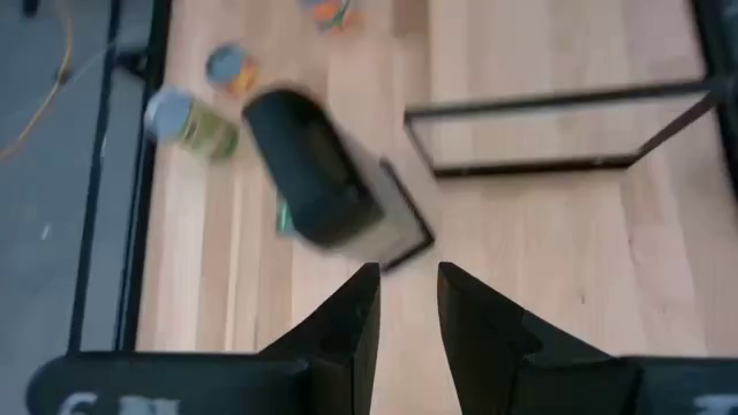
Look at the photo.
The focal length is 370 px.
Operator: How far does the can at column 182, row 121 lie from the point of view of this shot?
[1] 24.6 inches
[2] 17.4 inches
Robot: [2]
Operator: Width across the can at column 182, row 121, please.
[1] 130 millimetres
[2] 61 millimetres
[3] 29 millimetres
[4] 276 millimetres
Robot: [2]
